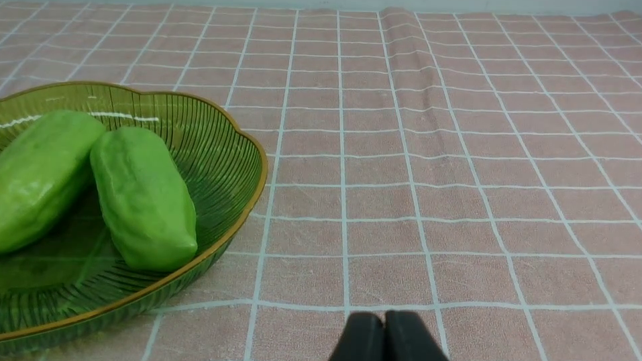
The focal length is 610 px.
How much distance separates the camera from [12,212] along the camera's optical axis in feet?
1.069

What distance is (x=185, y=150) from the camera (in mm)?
426

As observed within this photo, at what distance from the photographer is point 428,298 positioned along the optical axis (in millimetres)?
325

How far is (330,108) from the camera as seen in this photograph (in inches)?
20.32

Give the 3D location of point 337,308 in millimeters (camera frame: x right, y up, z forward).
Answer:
(9, -67, 319)

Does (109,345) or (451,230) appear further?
(451,230)

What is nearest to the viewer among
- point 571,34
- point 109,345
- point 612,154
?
point 109,345

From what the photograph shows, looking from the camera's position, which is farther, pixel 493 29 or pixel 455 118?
pixel 493 29

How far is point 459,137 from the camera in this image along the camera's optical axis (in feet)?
1.564

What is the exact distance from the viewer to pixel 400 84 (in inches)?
21.91

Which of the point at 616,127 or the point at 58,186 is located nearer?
the point at 58,186

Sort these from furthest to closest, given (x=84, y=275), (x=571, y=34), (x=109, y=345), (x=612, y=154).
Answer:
(x=571, y=34), (x=612, y=154), (x=84, y=275), (x=109, y=345)

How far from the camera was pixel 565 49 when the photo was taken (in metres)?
0.638

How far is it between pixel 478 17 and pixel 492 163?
335mm

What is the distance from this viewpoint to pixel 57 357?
29.5 centimetres

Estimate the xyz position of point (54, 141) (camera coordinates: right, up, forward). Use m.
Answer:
(-0.150, 0.021, 0.357)

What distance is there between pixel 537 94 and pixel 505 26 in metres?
0.180

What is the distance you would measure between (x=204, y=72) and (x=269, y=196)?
214 mm

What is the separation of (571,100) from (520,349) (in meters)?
0.310

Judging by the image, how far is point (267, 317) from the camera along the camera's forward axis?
313mm

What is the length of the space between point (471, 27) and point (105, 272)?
0.503m

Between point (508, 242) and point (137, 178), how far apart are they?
0.218 m

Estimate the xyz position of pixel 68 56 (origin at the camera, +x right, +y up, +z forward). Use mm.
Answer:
(-240, 118, 606)
